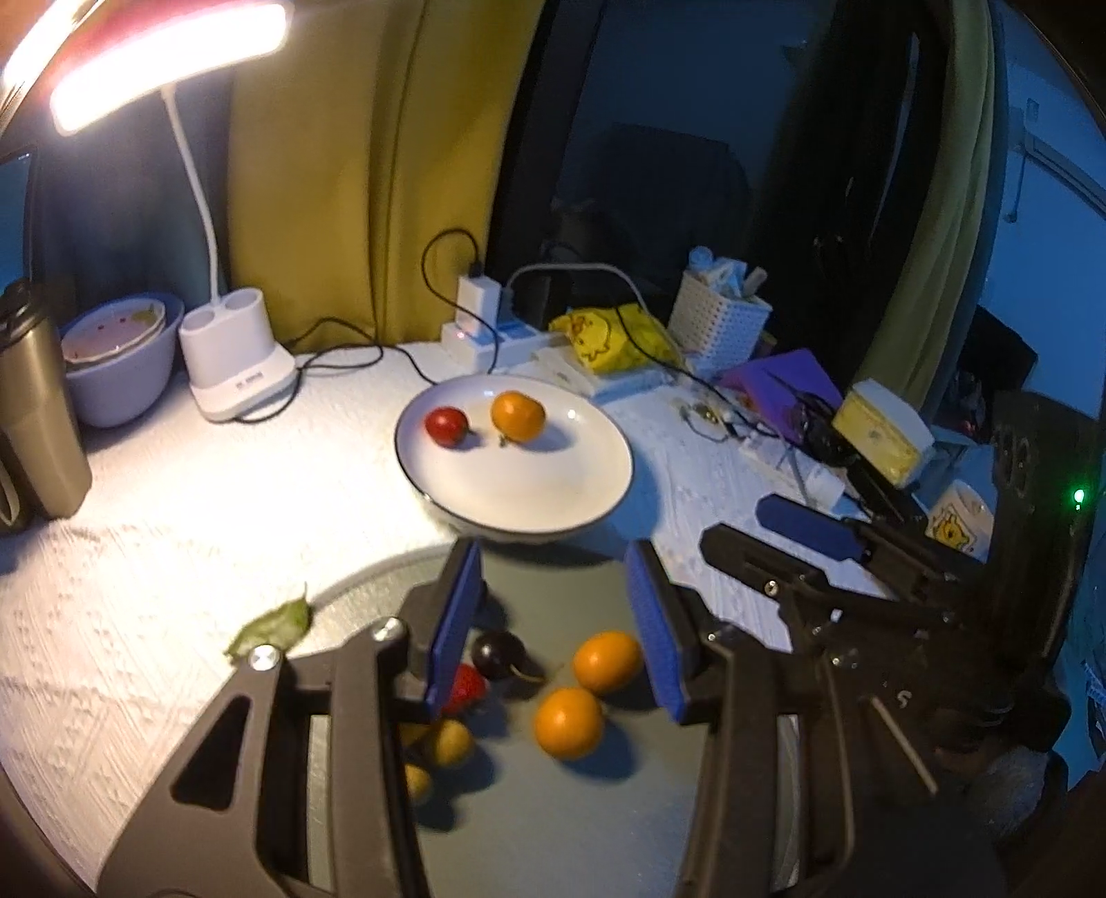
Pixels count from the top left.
> Someone wants to drag the lit desk lamp to the white plate at (x=553, y=497). Do they drag it right or left in the picture?
right
> If the lit desk lamp were picked up and set down at the red tomato at (x=446, y=426), which way would it have moved across the image: left or right?
right
> Along the horizontal axis of the image, is the lit desk lamp left or right of the dark cherry?
left
